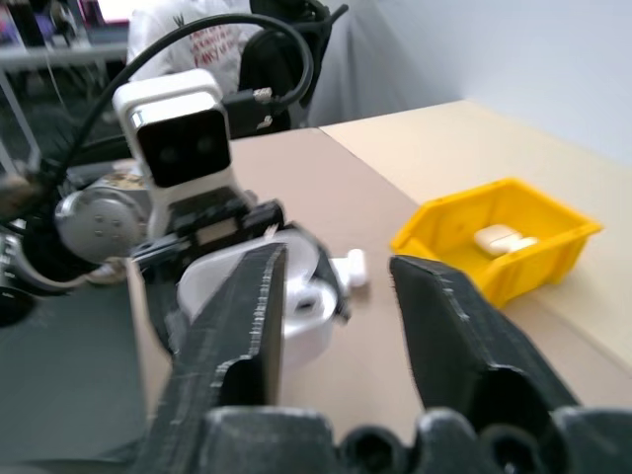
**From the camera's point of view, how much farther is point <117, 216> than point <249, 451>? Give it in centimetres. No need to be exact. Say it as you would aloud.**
twenty-two centimetres

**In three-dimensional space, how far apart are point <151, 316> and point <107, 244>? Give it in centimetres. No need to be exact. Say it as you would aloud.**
fifteen centimetres

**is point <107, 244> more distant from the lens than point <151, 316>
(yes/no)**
yes

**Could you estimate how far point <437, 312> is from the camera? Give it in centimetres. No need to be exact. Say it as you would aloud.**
seven centimetres

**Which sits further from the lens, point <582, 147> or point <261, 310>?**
point <582, 147>

